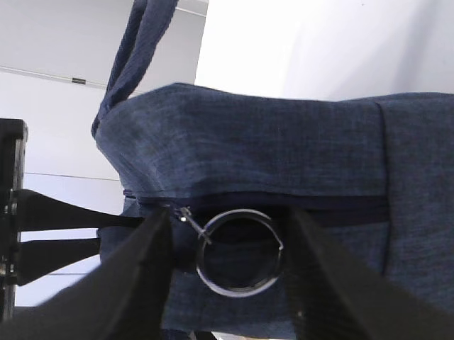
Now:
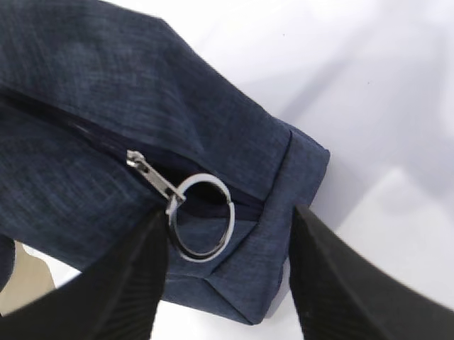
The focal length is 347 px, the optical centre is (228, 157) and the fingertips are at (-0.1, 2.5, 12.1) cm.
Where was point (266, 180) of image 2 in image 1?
[372, 171]
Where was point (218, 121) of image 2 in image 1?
[270, 140]
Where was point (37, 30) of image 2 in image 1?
[115, 146]
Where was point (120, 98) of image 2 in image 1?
[174, 166]
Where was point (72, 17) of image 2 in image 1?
[120, 123]
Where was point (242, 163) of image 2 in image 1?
[327, 167]
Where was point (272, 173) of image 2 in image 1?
[375, 160]
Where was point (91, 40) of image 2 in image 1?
[137, 132]
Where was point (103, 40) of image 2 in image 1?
[142, 128]
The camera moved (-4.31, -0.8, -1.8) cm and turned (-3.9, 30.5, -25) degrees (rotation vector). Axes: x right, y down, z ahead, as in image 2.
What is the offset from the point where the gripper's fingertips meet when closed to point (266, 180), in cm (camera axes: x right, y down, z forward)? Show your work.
In image 1: (372, 171)
Lens distortion: small
Without the rotation = (372, 171) rotated by (3.9, -30.5, 25) degrees = (172, 164)
Shift in x = 172 - 266 = -94 px
Pixels from centre = 172 - 228 = -56 px
Depth = (focal length * move right - pixels from centre * move ahead) / shift = (347 * (-4.31) - (-56) * (-1.8)) / (-94) = (-1495.57 - 100.8) / (-94) = -1596.37 / (-94) = 17.0 cm
Right of the camera = (x - centre x) * depth / focal length = (266 - 228) * 17.0 / 347 = 1.9 cm
Down from the camera = (y - centre y) * depth / focal length = (180 - 157) * 17.0 / 347 = 1.1 cm
Offset = (right, down, depth) - fingertips = (1.9, 1.1, 17.0) - (-0.1, 2.5, 12.1) = (2.0, -1.4, 4.9) cm
If I closed now, would that point be between the fingertips? no
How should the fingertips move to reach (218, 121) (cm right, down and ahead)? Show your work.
In image 1: (270, 140)
Lens distortion: small
Without the rotation = (270, 140) rotated by (3.9, -30.5, 25) degrees = (92, 92)
Shift in x = 92 - 218 = -126 px
Pixels from centre = 92 - 228 = -136 px
Depth = (focal length * move right - pixels from centre * move ahead) / shift = (347 * (-4.31) - (-136) * (-1.8)) / (-126) = (-1495.57 - 244.8) / (-126) = -1740.37 / (-126) = 13.8 cm
Right of the camera = (x - centre x) * depth / focal length = (218 - 228) * 13.8 / 347 = -0.4 cm
Down from the camera = (y - centre y) * depth / focal length = (121 - 157) * 13.8 / 347 = -1.4 cm
Offset = (right, down, depth) - fingertips = (-0.4, -1.4, 13.8) - (-0.1, 2.5, 12.1) = (-0.3, -3.9, 1.7) cm
If I closed now, would that point be between the fingertips? no
